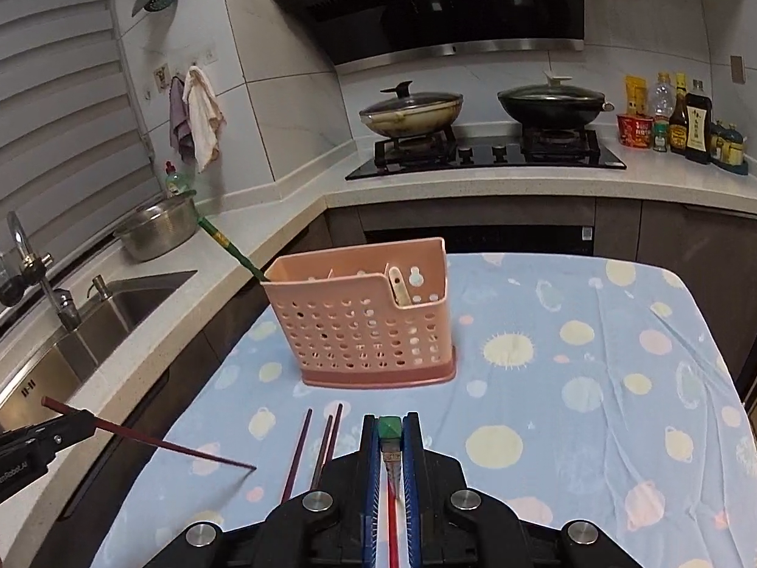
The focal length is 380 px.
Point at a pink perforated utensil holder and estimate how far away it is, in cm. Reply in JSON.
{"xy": [344, 324], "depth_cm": 37.7}
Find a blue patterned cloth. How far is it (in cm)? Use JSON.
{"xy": [591, 399], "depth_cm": 34.9}
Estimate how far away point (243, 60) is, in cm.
73.5
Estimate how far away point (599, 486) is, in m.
0.275
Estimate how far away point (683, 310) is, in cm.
41.7
